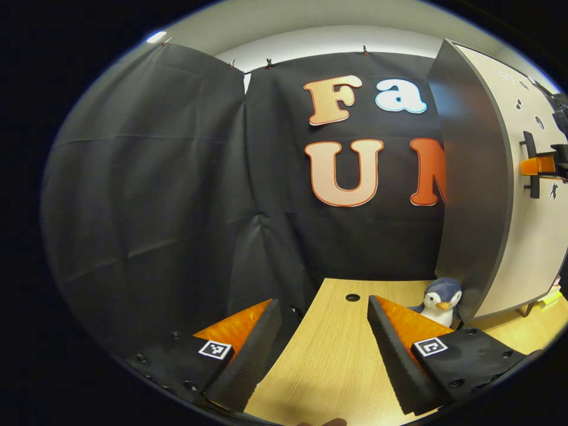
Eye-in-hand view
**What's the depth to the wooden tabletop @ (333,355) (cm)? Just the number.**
35.2

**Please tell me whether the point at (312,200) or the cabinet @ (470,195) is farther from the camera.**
point at (312,200)

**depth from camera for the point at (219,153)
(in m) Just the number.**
0.686

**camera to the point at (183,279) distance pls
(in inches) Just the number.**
21.2

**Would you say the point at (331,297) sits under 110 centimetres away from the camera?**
yes

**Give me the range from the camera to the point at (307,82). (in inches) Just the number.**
29.1

